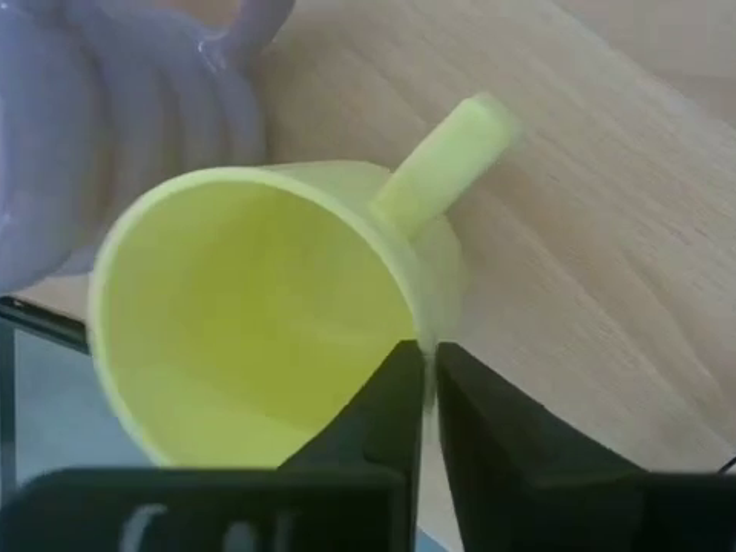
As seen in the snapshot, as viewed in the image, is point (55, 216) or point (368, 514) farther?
point (55, 216)

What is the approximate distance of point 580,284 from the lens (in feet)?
0.590

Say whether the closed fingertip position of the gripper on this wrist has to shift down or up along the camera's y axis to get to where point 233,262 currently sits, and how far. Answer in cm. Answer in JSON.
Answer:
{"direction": "up", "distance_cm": 2.2}

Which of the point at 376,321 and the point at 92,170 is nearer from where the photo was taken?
the point at 92,170

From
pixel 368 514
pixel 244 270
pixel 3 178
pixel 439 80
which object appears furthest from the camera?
pixel 439 80

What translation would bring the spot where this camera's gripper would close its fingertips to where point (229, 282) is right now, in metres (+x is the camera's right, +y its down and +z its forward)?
(-0.054, -0.017, 0.038)

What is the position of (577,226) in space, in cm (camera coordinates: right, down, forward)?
(7.5, -1.8, 17.6)

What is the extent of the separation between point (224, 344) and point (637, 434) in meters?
0.155

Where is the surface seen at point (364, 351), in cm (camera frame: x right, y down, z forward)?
(-0.1, 2.5, 16.3)

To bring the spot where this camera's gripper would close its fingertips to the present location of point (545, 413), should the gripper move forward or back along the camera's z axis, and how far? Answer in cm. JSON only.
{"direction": "back", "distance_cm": 3.8}

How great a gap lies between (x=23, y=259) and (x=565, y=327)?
16.8cm

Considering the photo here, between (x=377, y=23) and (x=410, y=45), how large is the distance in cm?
1.4

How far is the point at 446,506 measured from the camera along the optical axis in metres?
0.219

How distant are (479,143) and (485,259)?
92mm

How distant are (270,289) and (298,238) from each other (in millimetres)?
18

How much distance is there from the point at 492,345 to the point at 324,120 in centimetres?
10.9

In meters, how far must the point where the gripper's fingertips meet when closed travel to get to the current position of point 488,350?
0.094

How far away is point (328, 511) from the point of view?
0.036 meters

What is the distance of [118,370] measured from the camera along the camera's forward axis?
11.8 cm

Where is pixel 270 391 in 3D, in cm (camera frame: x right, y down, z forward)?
(-2.8, 3.4, 14.6)

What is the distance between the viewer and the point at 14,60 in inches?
3.99

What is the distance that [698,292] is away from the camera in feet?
0.554

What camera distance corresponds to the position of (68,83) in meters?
0.109

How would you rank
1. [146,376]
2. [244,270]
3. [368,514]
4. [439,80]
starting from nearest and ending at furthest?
[368,514], [146,376], [244,270], [439,80]

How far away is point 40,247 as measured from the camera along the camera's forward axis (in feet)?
0.366

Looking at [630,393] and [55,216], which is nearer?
[55,216]

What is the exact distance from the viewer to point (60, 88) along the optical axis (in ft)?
0.352
